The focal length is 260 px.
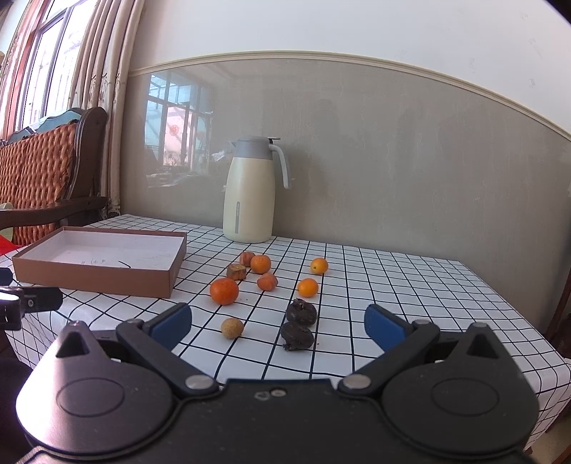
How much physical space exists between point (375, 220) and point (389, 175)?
0.14 m

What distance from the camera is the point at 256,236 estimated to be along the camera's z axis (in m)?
0.68

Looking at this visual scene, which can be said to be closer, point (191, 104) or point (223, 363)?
point (223, 363)

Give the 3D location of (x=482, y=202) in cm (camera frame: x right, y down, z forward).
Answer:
(61.3, -9.8, 66.5)

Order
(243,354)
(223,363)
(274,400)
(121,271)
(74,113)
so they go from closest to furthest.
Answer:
(274,400)
(223,363)
(243,354)
(121,271)
(74,113)

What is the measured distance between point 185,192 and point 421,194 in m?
0.73

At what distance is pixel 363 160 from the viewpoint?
71.5 cm

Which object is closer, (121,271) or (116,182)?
(121,271)

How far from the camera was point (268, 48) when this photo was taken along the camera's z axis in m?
0.70

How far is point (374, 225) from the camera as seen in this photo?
29.31 inches

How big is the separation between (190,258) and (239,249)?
0.13 metres

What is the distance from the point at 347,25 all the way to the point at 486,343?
0.90 meters

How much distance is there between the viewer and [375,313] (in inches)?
4.68

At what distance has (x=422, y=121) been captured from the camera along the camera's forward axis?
657mm

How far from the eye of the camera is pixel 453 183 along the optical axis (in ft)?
2.22

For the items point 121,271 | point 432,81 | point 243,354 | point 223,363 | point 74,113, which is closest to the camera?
point 223,363

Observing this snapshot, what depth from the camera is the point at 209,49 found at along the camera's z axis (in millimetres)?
725

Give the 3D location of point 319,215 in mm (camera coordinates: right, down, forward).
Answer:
(97, -48, 768)

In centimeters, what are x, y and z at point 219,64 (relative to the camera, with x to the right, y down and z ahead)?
(-21.0, -54.3, 72.3)

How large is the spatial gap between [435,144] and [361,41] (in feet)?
1.26

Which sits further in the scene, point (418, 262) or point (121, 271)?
point (418, 262)

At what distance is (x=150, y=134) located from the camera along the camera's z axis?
81.2cm

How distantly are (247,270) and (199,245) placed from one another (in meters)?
0.18
